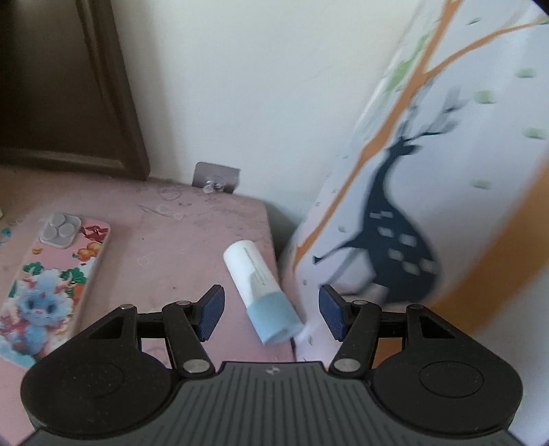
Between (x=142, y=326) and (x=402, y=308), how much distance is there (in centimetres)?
11.0

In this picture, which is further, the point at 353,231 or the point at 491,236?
the point at 353,231

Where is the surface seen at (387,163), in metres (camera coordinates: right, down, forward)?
(0.066, -0.038, 0.133)

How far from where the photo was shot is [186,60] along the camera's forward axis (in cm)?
20.2

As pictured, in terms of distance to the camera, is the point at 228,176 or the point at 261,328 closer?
the point at 261,328

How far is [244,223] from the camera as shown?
0.956 ft

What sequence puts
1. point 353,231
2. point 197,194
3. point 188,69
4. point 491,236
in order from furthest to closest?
point 197,194 > point 188,69 > point 353,231 > point 491,236

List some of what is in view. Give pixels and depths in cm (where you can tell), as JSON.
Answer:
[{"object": "wall hook", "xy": [216, 178], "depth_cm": 31.1}, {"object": "deer-and-tree patterned curtain", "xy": [429, 206], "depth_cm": 9.8}, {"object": "light blue cap", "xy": [274, 318], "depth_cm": 18.1}, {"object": "cartoon case", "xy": [51, 281]}, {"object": "pink tabletop", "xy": [165, 240], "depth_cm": 23.1}]

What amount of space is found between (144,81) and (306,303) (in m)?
0.264

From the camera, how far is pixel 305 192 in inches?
13.48

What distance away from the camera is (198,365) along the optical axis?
0.060 meters

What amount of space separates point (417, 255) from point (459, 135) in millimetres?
58

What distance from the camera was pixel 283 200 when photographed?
1.143ft

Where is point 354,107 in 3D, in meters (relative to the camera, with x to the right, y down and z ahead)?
(0.095, -0.139, 0.259)

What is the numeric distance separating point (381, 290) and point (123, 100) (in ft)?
0.866

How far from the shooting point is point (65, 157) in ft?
0.701

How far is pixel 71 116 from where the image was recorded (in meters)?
0.188

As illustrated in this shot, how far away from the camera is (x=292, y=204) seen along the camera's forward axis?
1.165ft
